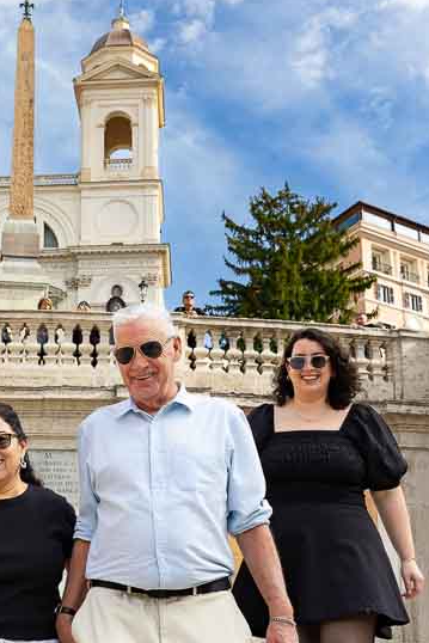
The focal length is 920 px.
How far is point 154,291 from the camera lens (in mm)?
44313

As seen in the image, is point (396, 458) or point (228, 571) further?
point (396, 458)

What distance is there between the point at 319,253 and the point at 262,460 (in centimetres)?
2877

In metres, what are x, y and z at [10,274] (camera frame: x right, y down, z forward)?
(-3.32, -0.77, 14.94)

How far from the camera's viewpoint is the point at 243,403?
10376 millimetres

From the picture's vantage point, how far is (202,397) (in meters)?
2.92

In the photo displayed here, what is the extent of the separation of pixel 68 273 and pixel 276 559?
145 feet

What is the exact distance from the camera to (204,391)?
1036 cm

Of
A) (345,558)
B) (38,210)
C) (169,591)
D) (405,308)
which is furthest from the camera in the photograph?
(405,308)

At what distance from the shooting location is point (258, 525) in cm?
284

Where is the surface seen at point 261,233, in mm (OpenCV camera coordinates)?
(1563, -2988, 33100)

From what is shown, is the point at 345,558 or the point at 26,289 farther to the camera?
the point at 26,289

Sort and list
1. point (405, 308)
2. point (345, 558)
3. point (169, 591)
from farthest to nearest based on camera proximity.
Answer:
point (405, 308), point (345, 558), point (169, 591)

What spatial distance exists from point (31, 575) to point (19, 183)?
892 inches

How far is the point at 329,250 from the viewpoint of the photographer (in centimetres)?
3219

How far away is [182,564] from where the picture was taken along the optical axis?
8.41ft

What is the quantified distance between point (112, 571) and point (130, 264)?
4390 cm

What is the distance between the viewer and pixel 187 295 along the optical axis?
45.8 feet

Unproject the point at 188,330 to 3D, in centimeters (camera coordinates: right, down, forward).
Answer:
(-32, 11, 1103)

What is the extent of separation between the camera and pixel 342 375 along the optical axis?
3756 mm

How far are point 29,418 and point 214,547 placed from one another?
7658 mm

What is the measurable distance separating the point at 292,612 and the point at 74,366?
25.0ft

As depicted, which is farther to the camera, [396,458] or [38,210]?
[38,210]
